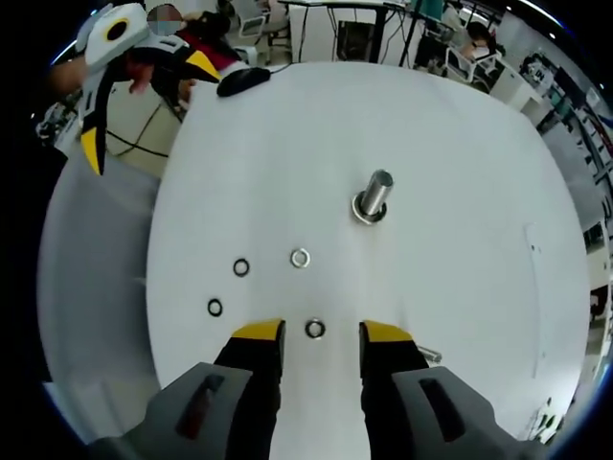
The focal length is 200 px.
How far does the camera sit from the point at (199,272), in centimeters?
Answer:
Roughly 19.1 centimeters from the viewpoint.
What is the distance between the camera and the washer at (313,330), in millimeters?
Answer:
Close to 174 millimeters.
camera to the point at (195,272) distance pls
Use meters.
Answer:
Approximately 0.191 meters.
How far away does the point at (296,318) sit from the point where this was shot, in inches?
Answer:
Approximately 7.0 inches.
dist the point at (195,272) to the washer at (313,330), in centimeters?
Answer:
Straight line: 13.7 centimeters.
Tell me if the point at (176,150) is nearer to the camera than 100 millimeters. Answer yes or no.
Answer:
no
